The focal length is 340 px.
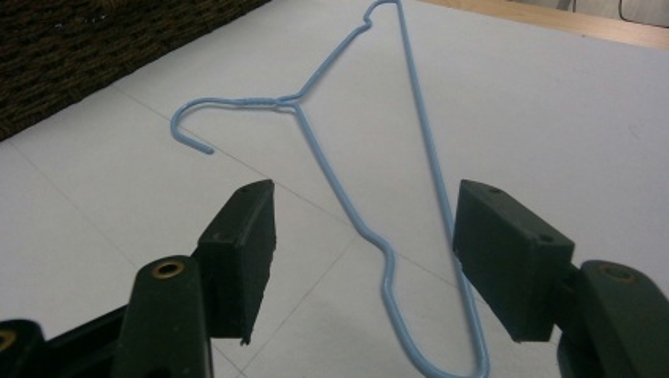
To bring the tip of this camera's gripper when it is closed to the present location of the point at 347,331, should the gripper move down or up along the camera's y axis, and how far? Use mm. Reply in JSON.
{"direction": "down", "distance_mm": 61}

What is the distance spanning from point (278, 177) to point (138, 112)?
153 millimetres

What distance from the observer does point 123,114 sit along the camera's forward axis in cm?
28.9

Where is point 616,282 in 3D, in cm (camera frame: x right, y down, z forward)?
(5.2, 1.7, 6.3)

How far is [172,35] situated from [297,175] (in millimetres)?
236

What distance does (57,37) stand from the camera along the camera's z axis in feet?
0.908

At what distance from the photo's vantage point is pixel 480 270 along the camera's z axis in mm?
89

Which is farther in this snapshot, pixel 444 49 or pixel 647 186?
pixel 444 49

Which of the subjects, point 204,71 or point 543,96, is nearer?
point 543,96

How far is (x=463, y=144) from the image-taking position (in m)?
0.238

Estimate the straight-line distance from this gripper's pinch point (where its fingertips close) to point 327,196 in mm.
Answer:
104

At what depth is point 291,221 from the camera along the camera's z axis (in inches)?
8.08

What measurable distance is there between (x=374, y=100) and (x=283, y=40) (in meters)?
0.142

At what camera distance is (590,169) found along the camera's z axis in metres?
0.214

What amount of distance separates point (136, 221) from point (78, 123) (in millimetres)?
137

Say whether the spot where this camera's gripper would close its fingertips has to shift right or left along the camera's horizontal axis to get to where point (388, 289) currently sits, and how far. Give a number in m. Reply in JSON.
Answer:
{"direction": "right", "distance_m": 0.019}

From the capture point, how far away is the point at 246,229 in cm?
7.4

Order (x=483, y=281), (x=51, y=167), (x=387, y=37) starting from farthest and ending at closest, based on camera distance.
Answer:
(x=387, y=37), (x=51, y=167), (x=483, y=281)

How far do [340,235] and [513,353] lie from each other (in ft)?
0.327

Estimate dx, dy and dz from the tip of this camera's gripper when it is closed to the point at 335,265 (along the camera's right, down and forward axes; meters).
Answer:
(-0.008, 0.035, 0.072)

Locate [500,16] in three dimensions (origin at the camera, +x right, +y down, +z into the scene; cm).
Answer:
(19.6, -20.2, 39.9)

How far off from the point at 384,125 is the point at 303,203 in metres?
0.091

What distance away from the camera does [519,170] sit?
0.218 meters

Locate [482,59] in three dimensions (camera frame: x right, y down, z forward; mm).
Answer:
(133, -116, 305)

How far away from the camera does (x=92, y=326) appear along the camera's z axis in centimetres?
6.1

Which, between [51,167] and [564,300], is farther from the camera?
[51,167]

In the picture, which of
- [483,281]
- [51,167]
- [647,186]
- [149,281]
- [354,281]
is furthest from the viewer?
[51,167]
